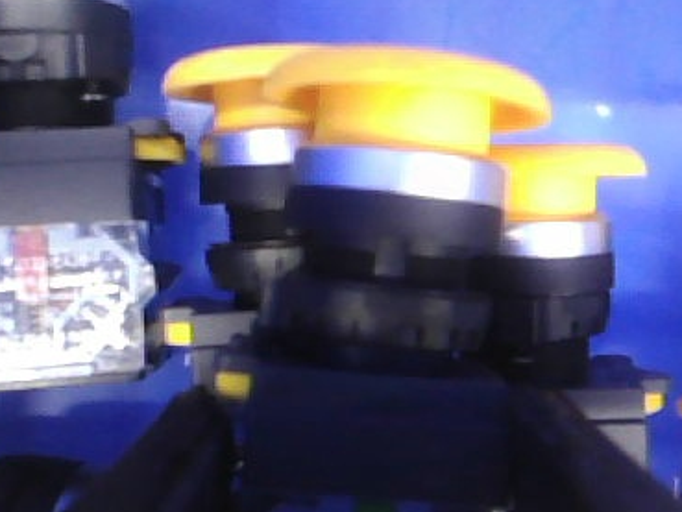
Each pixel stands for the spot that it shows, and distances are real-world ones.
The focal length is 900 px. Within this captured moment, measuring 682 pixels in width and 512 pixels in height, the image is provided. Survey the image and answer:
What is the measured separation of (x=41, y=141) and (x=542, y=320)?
0.267 feet

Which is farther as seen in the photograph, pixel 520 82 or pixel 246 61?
pixel 246 61

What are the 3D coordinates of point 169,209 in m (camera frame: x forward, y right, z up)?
(0.166, -0.031, 0.008)

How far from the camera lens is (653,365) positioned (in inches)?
6.65

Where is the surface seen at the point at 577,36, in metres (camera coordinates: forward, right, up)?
(0.170, 0.045, 0.042)

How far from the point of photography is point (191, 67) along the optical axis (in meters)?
0.14

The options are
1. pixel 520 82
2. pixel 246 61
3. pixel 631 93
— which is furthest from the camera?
pixel 631 93

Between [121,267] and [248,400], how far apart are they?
0.133 ft

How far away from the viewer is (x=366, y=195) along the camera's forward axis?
111 millimetres

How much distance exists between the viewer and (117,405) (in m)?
0.17

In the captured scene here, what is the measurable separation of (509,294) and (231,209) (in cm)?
4.5

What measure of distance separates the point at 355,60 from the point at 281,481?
5.2 centimetres

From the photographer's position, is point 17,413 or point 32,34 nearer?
point 32,34

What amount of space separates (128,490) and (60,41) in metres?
0.08

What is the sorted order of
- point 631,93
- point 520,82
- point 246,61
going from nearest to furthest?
point 520,82 < point 246,61 < point 631,93

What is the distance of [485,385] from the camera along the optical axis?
0.11 meters

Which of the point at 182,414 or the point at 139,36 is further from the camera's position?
the point at 139,36

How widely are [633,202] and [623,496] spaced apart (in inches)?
3.50

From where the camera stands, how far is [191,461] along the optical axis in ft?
0.33

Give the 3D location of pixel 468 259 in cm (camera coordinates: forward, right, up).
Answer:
(11.7, 1.7, 0.0)

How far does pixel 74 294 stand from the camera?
0.14 meters

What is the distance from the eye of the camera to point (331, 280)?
113 millimetres

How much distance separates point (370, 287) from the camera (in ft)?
0.37
